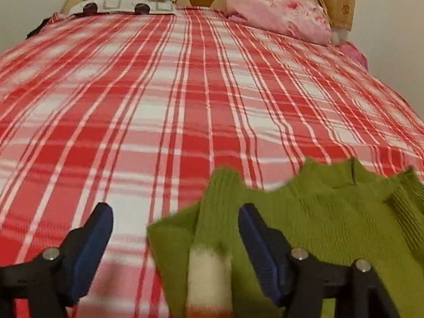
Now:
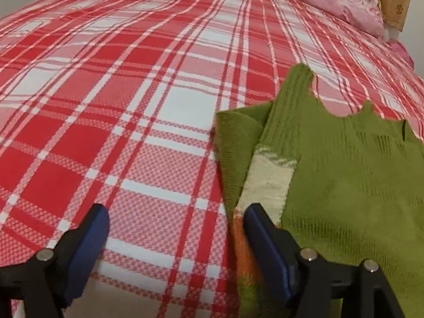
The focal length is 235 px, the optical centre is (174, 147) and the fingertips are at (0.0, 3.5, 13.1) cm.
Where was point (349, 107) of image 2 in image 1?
[290, 165]
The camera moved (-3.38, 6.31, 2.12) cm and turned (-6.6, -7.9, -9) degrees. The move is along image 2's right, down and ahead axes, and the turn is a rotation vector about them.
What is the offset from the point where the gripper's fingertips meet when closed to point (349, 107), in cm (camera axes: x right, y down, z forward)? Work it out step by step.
In image 1: (290, 165)
Lens distortion: too large to triangulate
Depth ~ 21.4 cm
Right of the camera ~ 20.3 cm
Down from the camera ~ -4.6 cm
From the fingertips = (right, down, depth) - fingertips = (20.3, -4.6, 21.4) - (0.0, 3.5, 13.1) = (20.3, -8.1, 8.3) cm
If I closed now, would that point be between the fingertips? no
